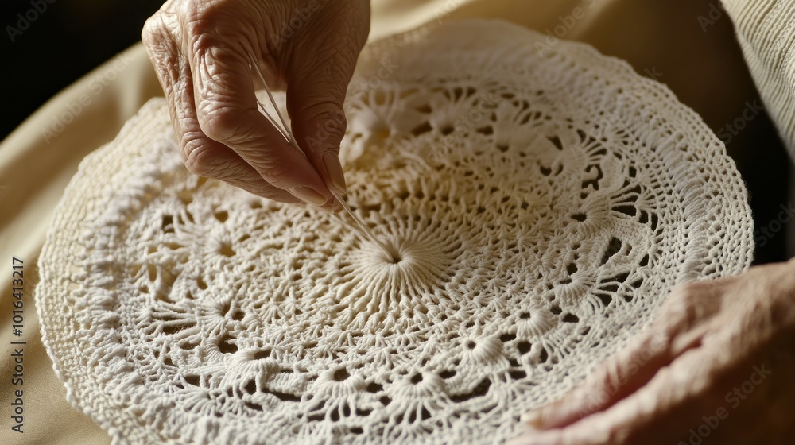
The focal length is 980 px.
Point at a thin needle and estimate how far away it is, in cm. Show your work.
Position in the image: (294, 144)
Edges: (248, 55), (393, 260)
Apparent span = sqrt((393 - 248)**2 + (260 - 55)**2) = 251 px
Actual span ~ 9.0 cm
Distance = focal length * actual span / apparent span = 980 * 9.0 / 251 = 35.1 cm
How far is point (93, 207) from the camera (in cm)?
37.7
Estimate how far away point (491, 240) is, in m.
0.347
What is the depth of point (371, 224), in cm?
36.9
